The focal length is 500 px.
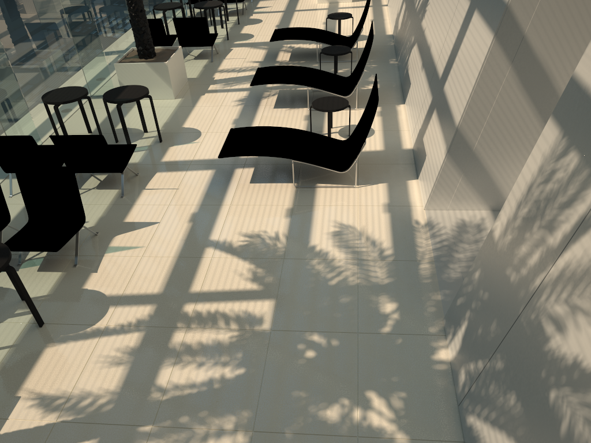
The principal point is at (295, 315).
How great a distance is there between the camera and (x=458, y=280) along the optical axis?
17.0ft

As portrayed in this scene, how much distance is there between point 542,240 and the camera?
3.21 metres

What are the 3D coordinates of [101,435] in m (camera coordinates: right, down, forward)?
(-1.55, 0.96, 4.02)

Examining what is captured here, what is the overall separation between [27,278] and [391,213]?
4273 millimetres

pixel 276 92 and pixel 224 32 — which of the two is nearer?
pixel 276 92

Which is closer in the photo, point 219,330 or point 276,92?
point 219,330

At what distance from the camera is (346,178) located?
6885 millimetres

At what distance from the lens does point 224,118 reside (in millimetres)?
8637

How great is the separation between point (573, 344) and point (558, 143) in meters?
1.40

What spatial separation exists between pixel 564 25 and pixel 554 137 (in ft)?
7.45

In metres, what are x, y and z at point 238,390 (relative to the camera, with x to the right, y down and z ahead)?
(-0.48, 0.64, 4.28)

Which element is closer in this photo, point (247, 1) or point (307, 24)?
point (307, 24)

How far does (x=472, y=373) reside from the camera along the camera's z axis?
3.89 m

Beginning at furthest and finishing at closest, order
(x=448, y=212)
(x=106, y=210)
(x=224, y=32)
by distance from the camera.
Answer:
(x=224, y=32)
(x=106, y=210)
(x=448, y=212)

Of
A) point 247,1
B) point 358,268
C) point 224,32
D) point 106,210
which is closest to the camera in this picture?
point 358,268

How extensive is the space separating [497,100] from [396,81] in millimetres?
4853

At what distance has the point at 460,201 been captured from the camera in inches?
239

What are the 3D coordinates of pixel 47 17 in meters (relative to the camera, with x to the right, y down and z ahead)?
(-4.08, -4.91, 8.29)

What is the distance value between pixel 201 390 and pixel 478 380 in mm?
2238

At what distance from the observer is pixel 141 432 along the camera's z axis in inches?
158

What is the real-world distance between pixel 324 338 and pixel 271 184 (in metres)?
3.02

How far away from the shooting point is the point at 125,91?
25.0 feet

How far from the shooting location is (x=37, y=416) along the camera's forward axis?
4181 millimetres
